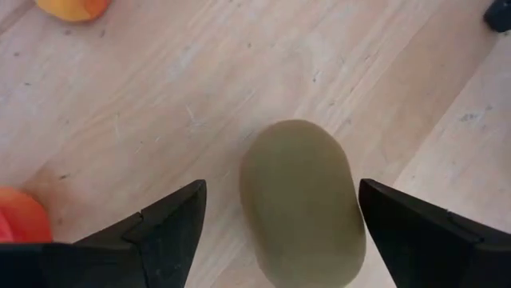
How far are the pincers' tips from the brownish-green oval fruit? Round it. Write numbers in words. One centimetre.
